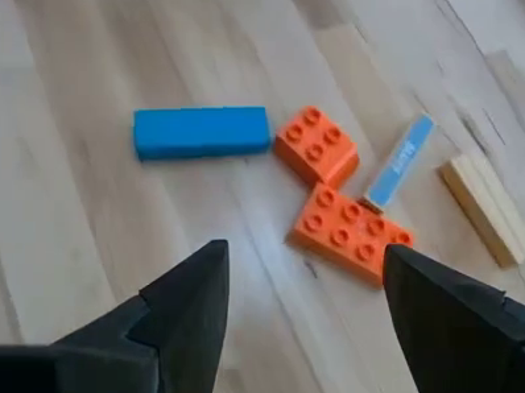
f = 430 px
If this photo were mirrored horizontally, would the tan block at (x=487, y=211) appear to the right or left of the blue long block at (x=202, y=132)? Answer in JSON.
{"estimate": "left"}

For a person facing the camera, which one is on their left, the blue long block at (x=202, y=132) or the tan block at (x=487, y=211)? Answer in JSON.
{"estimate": "the tan block"}

